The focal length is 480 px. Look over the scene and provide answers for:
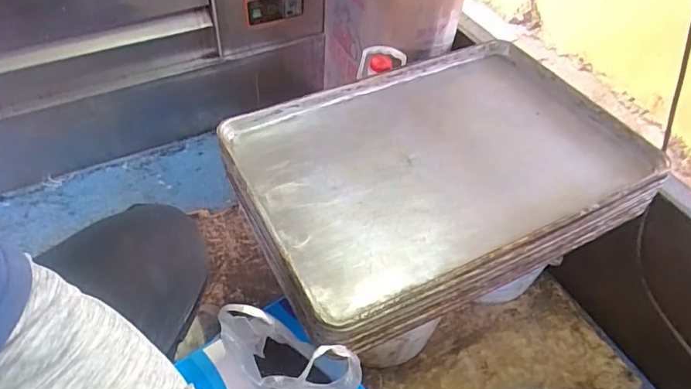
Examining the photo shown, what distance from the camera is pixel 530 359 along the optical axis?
91.5 cm

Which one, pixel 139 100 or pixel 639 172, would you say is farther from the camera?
pixel 139 100

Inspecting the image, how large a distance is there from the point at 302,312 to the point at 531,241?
0.31 meters

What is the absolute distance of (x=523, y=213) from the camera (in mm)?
668

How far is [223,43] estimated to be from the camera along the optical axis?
3.632ft

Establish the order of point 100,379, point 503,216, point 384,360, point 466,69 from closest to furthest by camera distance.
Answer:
point 100,379 → point 503,216 → point 384,360 → point 466,69

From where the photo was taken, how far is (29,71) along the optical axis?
0.97 m

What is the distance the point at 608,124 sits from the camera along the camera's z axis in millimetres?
827

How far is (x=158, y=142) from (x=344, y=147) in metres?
0.56

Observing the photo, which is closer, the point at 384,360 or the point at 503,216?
the point at 503,216

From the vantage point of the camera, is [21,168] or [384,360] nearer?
[384,360]

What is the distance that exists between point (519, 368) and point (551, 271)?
0.21 meters

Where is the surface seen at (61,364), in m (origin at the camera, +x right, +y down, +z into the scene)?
(-0.195, 0.117, 0.323)

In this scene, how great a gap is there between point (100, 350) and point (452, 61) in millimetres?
798

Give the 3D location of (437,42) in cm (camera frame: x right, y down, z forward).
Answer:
(20.0, -33.2, 106.8)

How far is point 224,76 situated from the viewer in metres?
1.13

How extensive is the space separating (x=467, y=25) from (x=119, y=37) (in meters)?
0.82

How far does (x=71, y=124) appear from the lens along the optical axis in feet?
3.43

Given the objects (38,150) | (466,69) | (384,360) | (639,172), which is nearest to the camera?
(639,172)

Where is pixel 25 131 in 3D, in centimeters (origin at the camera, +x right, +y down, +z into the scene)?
(-69.1, -13.7, 102.2)

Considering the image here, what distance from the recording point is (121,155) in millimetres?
1106

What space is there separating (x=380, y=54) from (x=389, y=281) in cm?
56.0

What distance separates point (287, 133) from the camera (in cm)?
80.0
